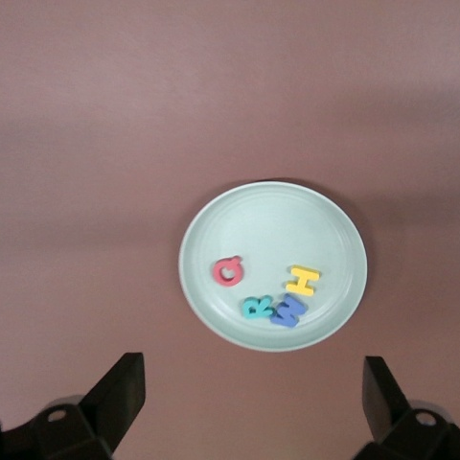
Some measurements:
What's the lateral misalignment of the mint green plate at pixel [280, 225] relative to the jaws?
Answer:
For the mint green plate: 1.2 cm right.
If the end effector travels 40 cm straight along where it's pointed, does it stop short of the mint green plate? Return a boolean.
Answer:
false
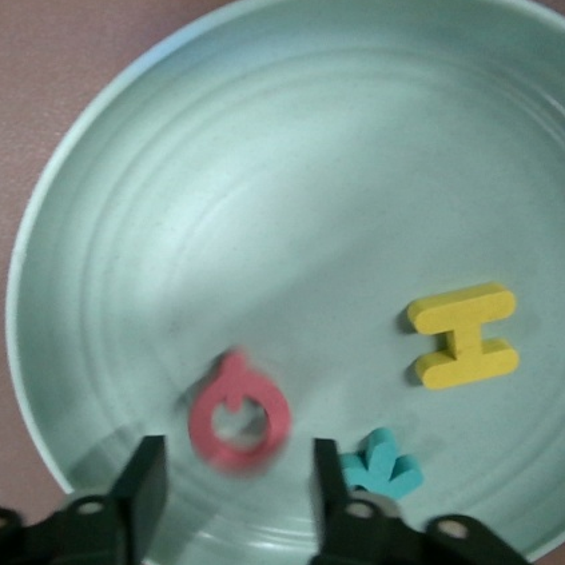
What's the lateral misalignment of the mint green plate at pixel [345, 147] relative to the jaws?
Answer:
For the mint green plate: 3.2 cm right.
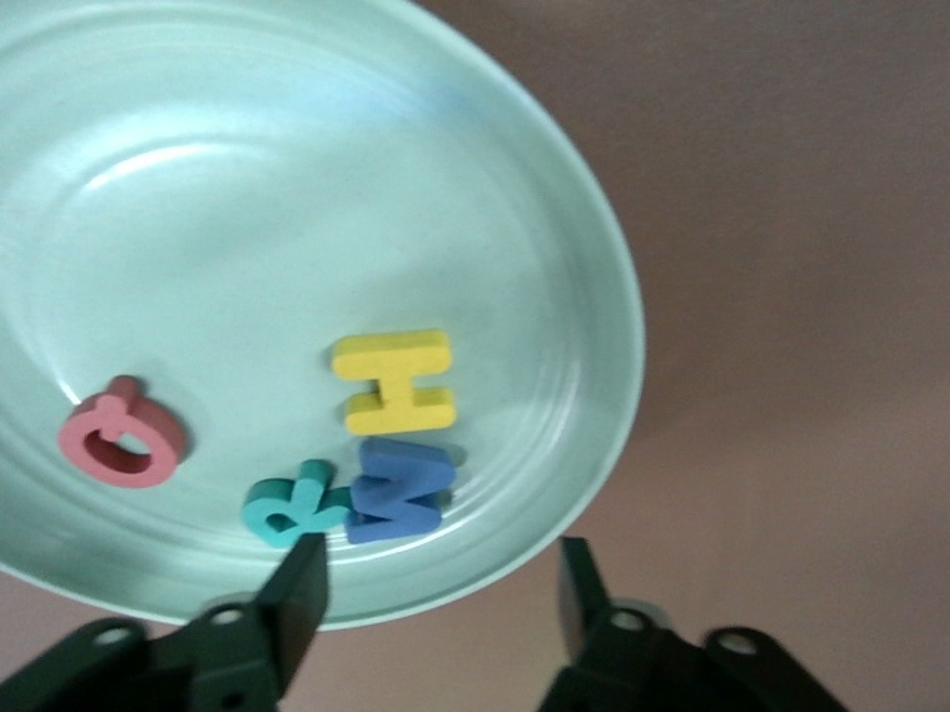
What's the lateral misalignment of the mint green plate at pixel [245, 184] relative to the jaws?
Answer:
For the mint green plate: 4.4 cm left.
